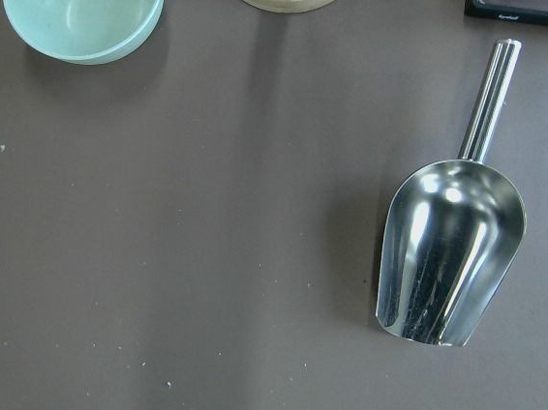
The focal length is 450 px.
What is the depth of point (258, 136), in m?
0.39
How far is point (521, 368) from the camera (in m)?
0.35
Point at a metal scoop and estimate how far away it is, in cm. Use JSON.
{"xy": [447, 246], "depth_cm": 34.4}
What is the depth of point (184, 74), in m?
0.40
